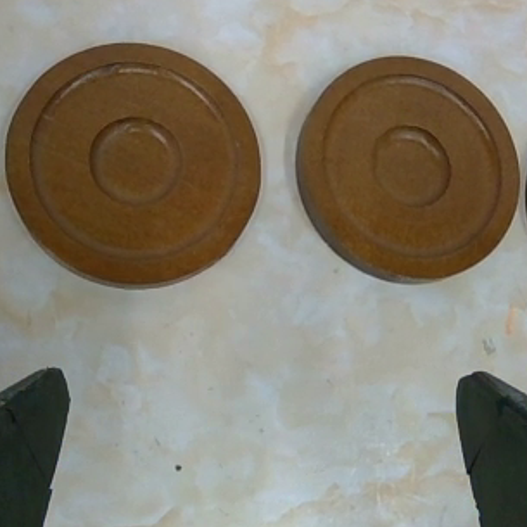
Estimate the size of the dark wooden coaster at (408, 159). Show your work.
Actual span ≈ 10.9 cm
Edge pixels: (408, 57), (408, 280)
Span in pixels = 280 − 57 = 223 px
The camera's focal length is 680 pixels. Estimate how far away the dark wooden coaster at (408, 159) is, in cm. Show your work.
Distance = focal length × actual span / span in pixels = 680 × 10.9 / 223 = 33.2 cm
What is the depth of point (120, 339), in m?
0.291
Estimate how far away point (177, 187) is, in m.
0.297
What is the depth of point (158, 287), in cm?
29.7
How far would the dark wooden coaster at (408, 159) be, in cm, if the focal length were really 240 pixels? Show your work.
Distance = focal length × actual span / span in pixels = 240 × 10.9 / 223 = 11.7 cm
